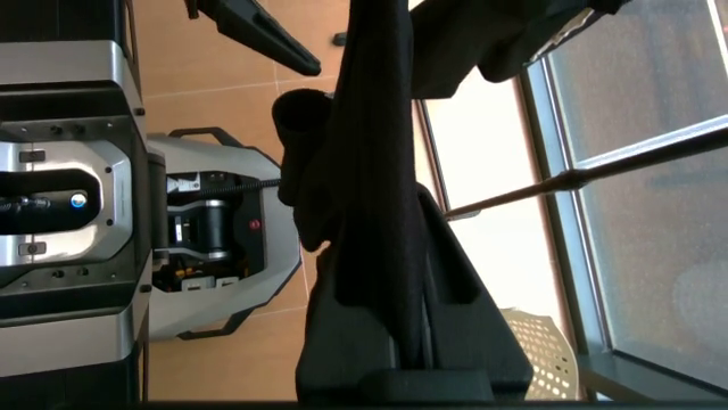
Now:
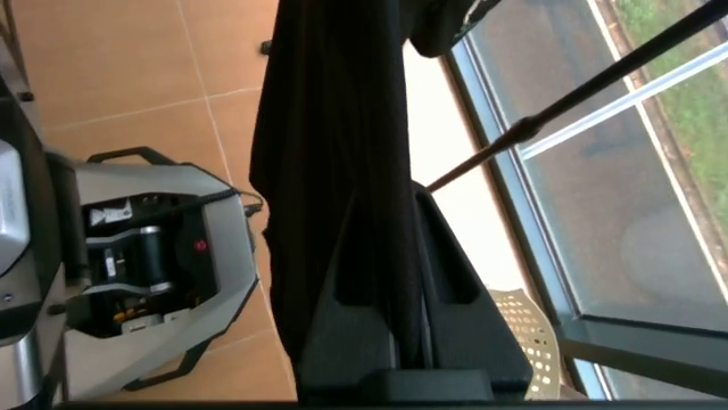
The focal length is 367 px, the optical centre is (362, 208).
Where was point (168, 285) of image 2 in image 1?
[224, 254]
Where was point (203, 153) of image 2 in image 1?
[267, 135]
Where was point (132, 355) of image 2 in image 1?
[187, 310]
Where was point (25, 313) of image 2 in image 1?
[125, 290]
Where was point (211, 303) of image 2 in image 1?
[257, 277]
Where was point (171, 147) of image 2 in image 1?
[240, 126]
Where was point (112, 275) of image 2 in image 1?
[179, 239]
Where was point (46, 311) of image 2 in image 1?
[139, 289]
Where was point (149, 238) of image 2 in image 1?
[213, 211]
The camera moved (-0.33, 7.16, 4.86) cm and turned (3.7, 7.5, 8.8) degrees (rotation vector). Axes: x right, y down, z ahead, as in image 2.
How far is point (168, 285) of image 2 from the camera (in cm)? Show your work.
Same point in image 1: (224, 254)
Lens distortion: small
Without the rotation = (224, 254) rotated by (-3.7, -7.5, -8.8) degrees = (175, 308)
Shift in y = 308 - 285 = 23 px
Pixels from centre = 308 - 208 = 100 px
Depth = (focal length * move down - pixels from centre * move ahead) / shift = (367 * 7.16 - 100 * 4.86) / 23 = (2627.72 - 486) / 23 = 2141.72 / 23 = 93.1 cm
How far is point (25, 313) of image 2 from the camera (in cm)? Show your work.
Same point in image 1: (125, 290)
Lens distortion: small
Without the rotation = (125, 290) rotated by (-3.7, -7.5, -8.8) degrees = (64, 369)
Shift in y = 369 - 313 = 56 px
Pixels from centre = 369 - 208 = 161 px
Depth = (focal length * move down - pixels from centre * move ahead) / shift = (367 * 7.16 - 161 * 4.86) / 56 = (2627.72 - 782.46) / 56 = 1845.26 / 56 = 33.0 cm
